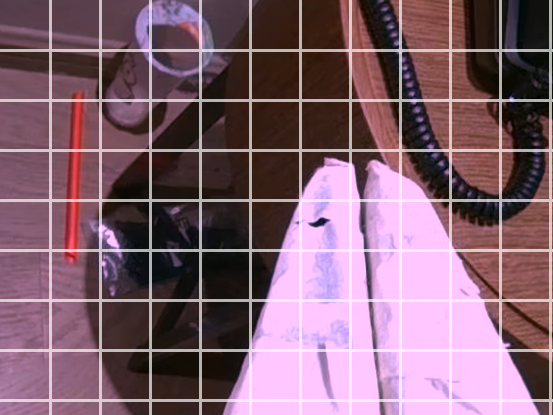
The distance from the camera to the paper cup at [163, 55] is 87.0 cm.
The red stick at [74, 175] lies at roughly 94.0 cm from the camera.
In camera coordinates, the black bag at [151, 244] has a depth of 94.5 cm.
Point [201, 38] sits 87.5 cm from the camera.
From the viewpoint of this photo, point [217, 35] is 95.7 cm away.
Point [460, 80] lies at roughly 44.5 cm from the camera.
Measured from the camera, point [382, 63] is 41.5 cm away.
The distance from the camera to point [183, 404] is 91.2 cm.
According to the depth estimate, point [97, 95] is 99.5 cm from the camera.
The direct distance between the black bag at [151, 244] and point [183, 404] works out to 20.3 cm.
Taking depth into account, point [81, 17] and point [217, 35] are 17.0 cm apart.
